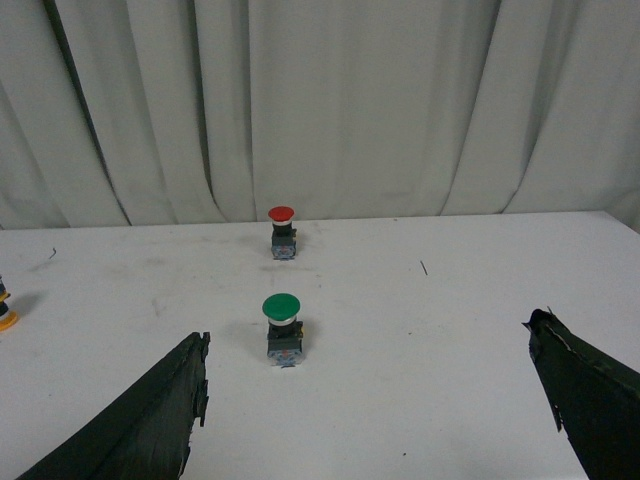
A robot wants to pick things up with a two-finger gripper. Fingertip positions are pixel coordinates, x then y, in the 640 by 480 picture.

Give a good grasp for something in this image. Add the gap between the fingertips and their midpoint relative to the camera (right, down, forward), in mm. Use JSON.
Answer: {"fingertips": [[254, 328], [310, 325]], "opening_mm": 59, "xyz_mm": [-40, 87, 422]}

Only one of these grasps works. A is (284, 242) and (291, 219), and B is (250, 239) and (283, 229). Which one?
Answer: A

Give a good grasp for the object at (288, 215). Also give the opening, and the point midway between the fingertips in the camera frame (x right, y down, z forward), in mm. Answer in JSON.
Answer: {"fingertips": [[267, 235], [297, 224]], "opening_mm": 53, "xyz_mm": [-57, -22, 597]}

